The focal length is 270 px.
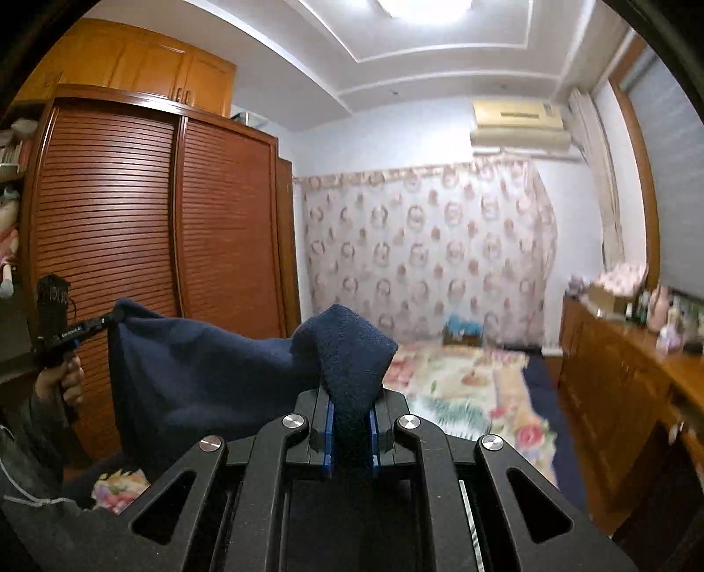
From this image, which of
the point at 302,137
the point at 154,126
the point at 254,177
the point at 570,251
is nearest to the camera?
the point at 154,126

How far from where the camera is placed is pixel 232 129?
46.09 inches

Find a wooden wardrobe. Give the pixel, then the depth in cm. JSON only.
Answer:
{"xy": [153, 241], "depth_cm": 90.7}

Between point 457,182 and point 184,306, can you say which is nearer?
point 184,306

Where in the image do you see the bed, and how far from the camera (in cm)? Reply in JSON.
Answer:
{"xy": [461, 387], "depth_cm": 115.7}

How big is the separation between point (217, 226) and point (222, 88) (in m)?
0.912

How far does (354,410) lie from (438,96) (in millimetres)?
2672

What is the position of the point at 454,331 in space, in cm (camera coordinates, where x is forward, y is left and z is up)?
(210.2, -82.1, -24.1)

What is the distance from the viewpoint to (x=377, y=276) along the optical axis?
2448 mm

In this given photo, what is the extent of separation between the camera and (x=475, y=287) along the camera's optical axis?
212.4cm

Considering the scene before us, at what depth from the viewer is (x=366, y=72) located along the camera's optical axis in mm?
1609

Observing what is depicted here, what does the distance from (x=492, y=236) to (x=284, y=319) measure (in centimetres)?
171.0

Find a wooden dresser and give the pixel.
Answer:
[625,387]

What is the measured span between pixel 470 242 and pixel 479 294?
432 mm

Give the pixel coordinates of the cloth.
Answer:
(198, 374)

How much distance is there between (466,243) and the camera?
210.3cm

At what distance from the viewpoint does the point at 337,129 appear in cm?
234.3

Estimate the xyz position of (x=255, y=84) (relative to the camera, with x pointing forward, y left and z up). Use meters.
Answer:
(1.540, 0.725, 1.653)

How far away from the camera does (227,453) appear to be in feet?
0.209

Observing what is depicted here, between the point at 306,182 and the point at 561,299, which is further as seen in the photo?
the point at 306,182

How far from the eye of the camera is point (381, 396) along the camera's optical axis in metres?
0.095
